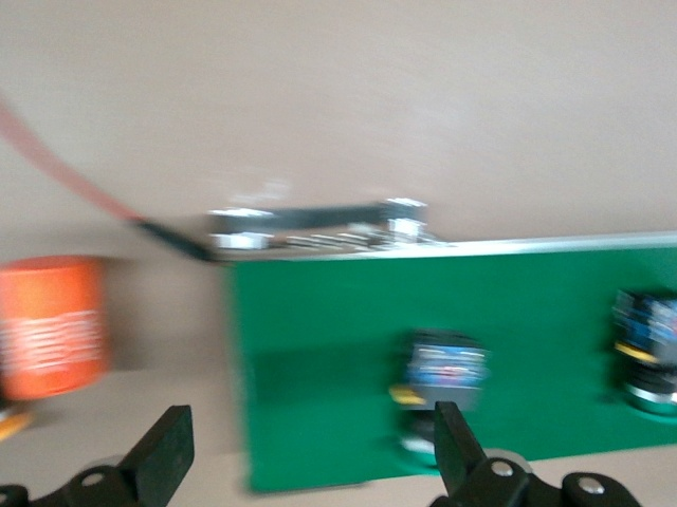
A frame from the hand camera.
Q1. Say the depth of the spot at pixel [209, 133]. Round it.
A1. It's about 27 cm away.

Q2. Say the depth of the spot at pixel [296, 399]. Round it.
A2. It's about 25 cm away.

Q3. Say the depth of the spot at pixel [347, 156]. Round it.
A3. It's about 28 cm away.

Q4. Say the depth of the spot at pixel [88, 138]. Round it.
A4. It's about 26 cm away.

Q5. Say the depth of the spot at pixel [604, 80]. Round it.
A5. It's about 30 cm away.

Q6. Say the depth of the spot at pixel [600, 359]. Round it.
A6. It's about 27 cm away.

